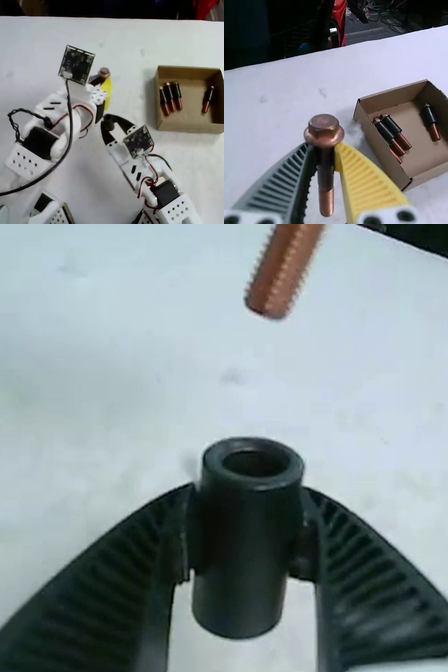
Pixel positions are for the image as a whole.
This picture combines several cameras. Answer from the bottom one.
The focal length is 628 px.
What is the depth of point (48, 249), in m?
0.410
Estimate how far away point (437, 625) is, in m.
0.090
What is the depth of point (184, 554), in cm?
11.8
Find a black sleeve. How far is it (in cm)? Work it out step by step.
Location: (245, 534)
Edges: (218, 635), (266, 439)
Size in pixels = √((266 - 218)² + (635 - 439)²) = 202 px
Actual size ≈ 4.2 cm
Depth = focal length × actual size / size in pixels = 628 × 4.2 / 202 = 13.1 cm
